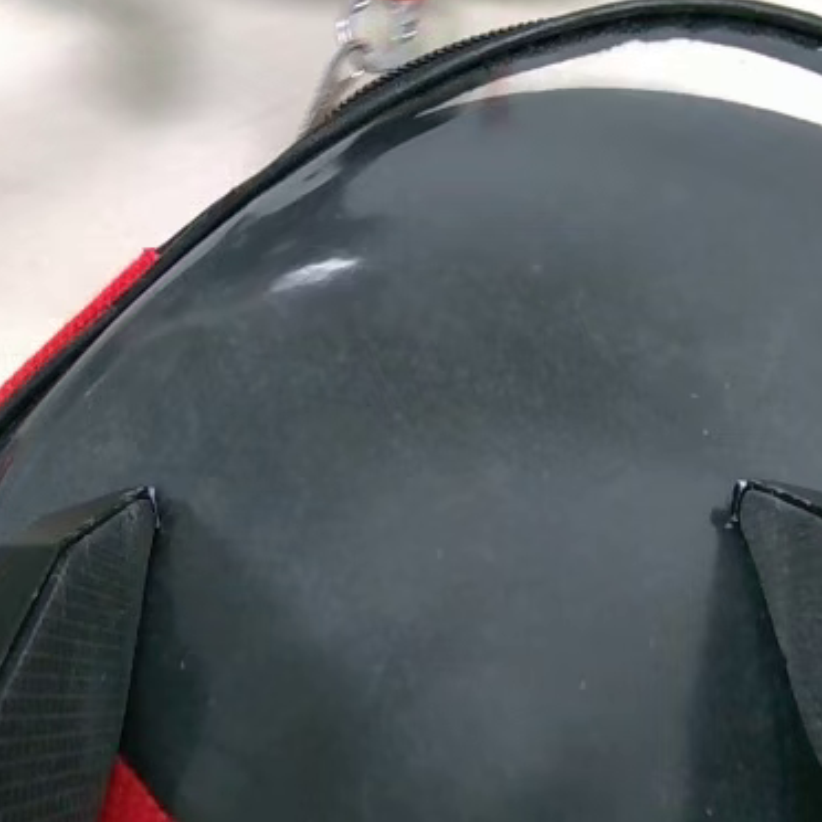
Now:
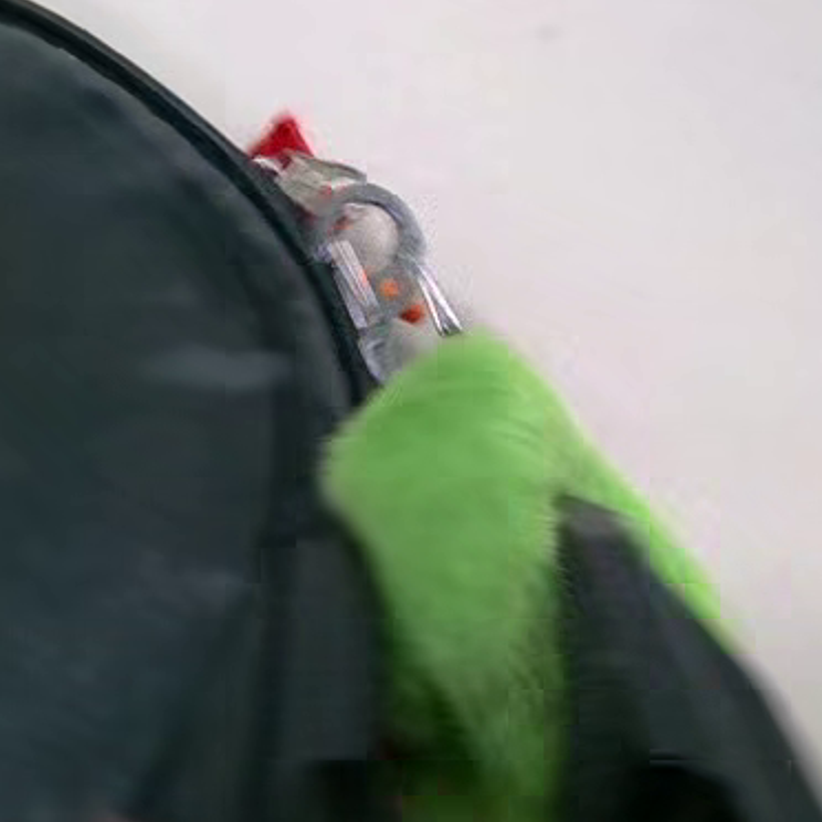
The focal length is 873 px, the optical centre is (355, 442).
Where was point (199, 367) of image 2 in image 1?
out of view
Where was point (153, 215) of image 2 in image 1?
out of view
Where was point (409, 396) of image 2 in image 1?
out of view
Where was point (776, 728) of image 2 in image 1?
on the gripper
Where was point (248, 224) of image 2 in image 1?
out of view
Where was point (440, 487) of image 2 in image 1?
out of view
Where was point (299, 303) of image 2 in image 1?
out of view
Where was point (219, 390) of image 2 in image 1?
out of view
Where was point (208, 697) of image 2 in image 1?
on the gripper
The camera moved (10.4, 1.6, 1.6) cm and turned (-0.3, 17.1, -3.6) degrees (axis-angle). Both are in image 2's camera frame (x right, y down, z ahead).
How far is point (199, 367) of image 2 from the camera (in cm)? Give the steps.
Same point in image 1: out of view, so can't triangulate
Estimated depth ≈ 12.2 cm
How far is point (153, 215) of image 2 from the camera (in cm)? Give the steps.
Same point in image 1: out of view, so can't triangulate
Estimated depth ≈ 13.7 cm
